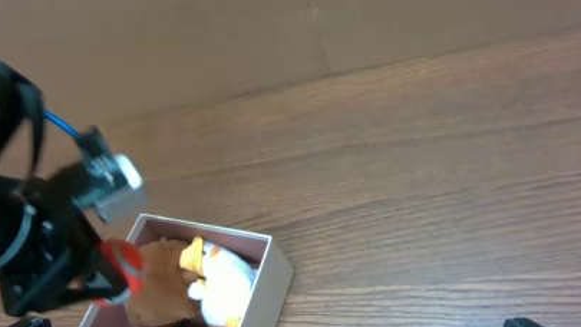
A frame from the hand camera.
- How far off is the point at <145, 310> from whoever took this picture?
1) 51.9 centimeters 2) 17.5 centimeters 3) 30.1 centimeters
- 1
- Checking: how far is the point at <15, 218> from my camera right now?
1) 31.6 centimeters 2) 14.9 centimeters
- 1
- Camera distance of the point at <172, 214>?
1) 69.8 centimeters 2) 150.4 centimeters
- 1
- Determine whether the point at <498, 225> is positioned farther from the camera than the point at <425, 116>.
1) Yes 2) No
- 2
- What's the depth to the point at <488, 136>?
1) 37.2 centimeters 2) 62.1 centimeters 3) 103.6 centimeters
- 2
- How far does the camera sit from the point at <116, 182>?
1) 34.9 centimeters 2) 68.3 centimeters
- 1
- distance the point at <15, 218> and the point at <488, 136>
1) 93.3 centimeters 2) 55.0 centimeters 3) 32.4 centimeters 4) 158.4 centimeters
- 2
